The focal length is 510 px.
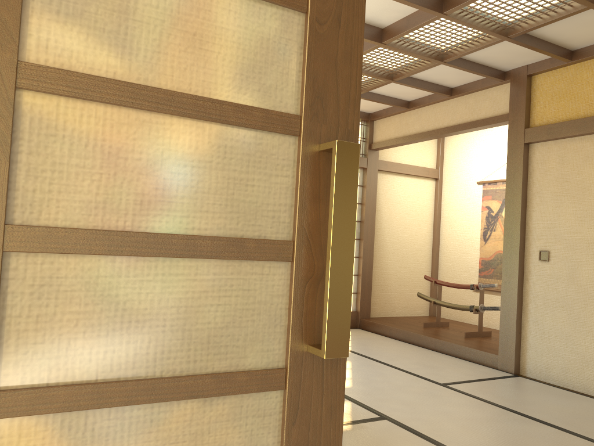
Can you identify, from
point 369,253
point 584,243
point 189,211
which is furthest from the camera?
point 369,253

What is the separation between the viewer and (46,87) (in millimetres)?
579

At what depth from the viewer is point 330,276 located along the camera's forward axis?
2.31 ft

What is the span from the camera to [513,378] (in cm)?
474

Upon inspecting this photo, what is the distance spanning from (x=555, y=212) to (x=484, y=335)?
6.74 ft

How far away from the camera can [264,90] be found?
72 centimetres

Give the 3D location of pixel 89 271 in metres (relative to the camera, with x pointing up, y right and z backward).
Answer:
(-0.06, -0.24, -0.60)

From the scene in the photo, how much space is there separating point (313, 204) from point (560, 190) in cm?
464

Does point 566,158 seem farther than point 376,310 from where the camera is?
No

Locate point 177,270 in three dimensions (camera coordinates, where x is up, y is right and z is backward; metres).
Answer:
(-0.06, -0.15, -0.66)

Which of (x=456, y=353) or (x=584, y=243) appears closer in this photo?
(x=584, y=243)

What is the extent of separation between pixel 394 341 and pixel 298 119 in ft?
19.3

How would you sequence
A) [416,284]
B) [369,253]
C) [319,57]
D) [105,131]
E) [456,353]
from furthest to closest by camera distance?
[416,284] → [369,253] → [456,353] → [319,57] → [105,131]

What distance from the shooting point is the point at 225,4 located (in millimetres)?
689

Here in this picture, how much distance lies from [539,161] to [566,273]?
1092mm

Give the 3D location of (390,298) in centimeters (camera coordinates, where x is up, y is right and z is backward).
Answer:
(-109, 135, -746)

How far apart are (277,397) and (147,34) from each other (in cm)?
51

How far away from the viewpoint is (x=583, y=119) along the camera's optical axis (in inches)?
176

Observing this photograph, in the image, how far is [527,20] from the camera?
159 inches

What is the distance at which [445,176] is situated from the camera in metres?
7.83

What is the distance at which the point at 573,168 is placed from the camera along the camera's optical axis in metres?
4.62

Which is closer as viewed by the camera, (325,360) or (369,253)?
(325,360)

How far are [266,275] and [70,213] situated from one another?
27cm
